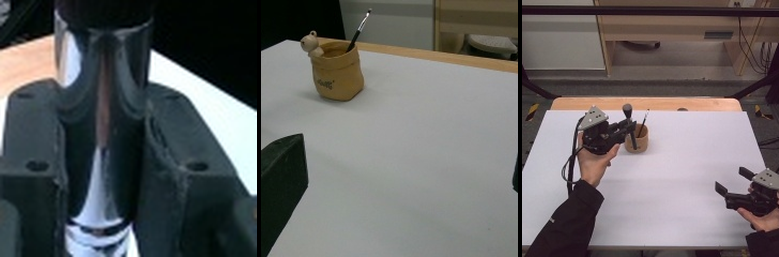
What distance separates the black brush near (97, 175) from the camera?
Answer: 0.093 meters.
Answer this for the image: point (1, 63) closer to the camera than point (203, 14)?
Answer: Yes.
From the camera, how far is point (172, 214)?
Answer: 0.081 meters.
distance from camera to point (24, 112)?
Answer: 0.093 meters.
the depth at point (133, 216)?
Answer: 0.102 meters.
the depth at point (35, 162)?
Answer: 0.079 meters.
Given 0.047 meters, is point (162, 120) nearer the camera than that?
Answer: No.
